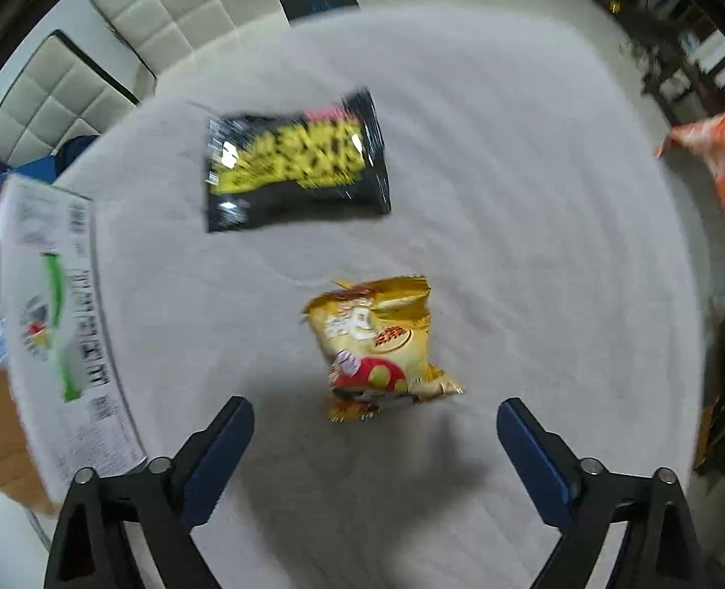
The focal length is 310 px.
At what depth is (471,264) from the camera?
0.572ft

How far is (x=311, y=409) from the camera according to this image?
0.590 feet

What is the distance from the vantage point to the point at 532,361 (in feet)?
0.547

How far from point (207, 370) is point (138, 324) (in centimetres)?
7.4

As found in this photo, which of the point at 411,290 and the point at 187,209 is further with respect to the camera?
the point at 187,209

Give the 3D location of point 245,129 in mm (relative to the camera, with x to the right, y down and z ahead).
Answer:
(-82, -116, 183)

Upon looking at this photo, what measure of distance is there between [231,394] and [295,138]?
6.71 inches

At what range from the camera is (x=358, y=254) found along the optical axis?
182 mm

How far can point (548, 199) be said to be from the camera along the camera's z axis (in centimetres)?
17.0

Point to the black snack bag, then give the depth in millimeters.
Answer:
[297, 161], 173 millimeters

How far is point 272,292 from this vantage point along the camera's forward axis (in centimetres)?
18.6

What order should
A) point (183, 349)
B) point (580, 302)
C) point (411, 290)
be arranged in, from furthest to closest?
point (183, 349), point (580, 302), point (411, 290)

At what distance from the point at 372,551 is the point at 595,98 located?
0.414 metres

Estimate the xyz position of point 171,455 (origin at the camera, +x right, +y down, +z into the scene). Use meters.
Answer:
(-0.154, 0.124, 0.185)

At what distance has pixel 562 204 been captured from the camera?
169 millimetres

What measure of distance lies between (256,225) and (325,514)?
7.97 inches

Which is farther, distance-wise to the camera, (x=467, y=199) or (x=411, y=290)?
(x=467, y=199)

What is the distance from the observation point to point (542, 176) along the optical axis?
0.171m
